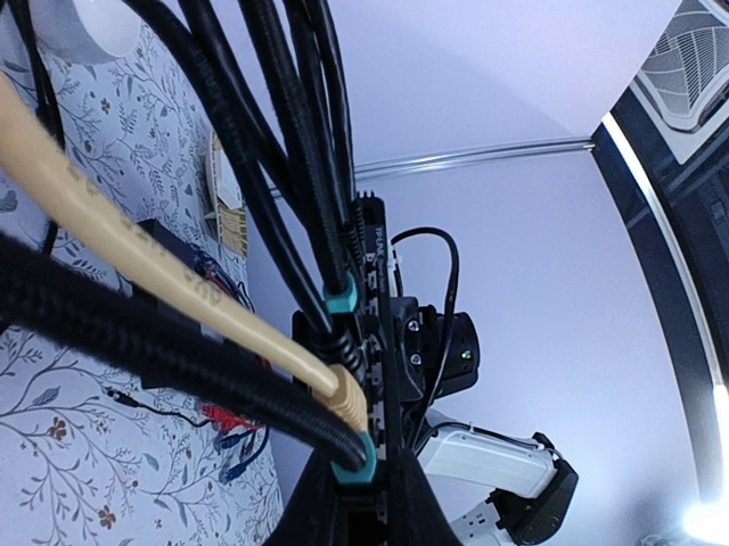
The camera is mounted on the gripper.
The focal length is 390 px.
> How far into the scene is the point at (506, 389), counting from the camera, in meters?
Looks like 0.732 m.
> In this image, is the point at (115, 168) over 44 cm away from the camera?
No
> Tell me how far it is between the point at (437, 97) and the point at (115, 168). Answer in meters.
Just about 0.609 m.
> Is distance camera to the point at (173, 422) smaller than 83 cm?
Yes
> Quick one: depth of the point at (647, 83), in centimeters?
Somewhere near 161.6 cm.
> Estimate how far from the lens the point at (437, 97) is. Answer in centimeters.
It's 71.3 cm away.
